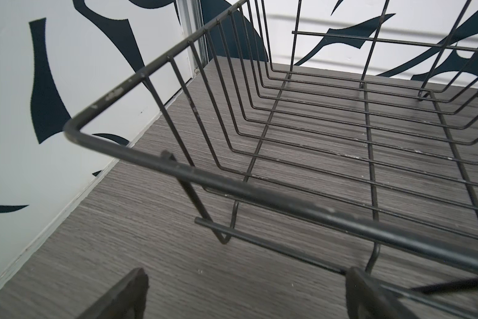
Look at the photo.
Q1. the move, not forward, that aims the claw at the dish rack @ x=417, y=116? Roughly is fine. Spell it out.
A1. right: twenty-four centimetres / up: two centimetres

